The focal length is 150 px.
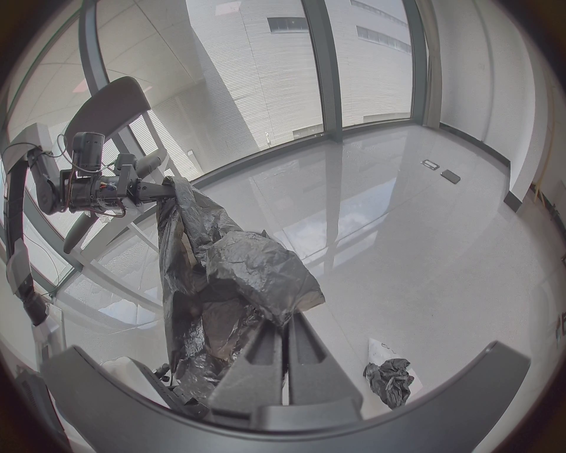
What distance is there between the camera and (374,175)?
29.64 inches

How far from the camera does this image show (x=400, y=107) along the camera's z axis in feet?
4.097

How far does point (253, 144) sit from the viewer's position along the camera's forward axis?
3.550 feet

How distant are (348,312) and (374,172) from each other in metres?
0.775

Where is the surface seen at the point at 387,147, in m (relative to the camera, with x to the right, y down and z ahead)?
(0.818, -0.618, 0.965)

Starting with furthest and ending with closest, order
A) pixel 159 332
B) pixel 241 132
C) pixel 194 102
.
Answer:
pixel 241 132
pixel 194 102
pixel 159 332

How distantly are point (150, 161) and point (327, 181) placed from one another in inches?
30.39

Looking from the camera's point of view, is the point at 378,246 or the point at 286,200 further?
the point at 286,200

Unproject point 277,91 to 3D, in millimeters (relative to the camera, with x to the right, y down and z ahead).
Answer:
(-44, -978, 883)

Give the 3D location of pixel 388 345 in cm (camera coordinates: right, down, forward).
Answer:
(27.8, 31.2, 28.3)

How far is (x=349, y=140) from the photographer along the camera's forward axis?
114.2 cm

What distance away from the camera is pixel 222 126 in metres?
0.912

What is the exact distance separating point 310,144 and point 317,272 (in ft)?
3.528

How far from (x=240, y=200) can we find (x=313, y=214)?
1.387ft

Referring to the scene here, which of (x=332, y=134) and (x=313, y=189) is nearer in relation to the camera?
(x=313, y=189)

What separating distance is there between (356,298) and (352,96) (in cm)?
158.4

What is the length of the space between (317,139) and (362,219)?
2.948ft

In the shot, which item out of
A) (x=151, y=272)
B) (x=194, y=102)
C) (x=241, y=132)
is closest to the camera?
(x=151, y=272)

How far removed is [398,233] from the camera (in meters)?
0.494

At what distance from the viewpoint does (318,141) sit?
1.162 metres

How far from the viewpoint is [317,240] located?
565mm

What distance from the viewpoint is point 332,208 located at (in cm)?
65.7

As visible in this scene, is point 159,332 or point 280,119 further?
point 280,119
